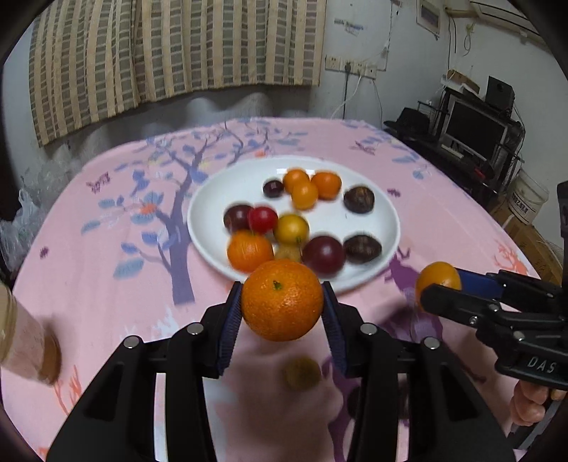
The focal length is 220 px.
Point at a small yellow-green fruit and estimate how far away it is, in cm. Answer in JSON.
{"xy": [301, 373], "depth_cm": 13.5}
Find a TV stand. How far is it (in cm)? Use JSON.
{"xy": [436, 150], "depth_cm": 83.6}
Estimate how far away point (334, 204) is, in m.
0.30
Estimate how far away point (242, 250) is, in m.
0.19
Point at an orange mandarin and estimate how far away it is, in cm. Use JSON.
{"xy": [282, 299], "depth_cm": 9.9}
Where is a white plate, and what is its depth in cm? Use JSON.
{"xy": [217, 191], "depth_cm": 28.9}
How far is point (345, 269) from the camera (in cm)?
21.8
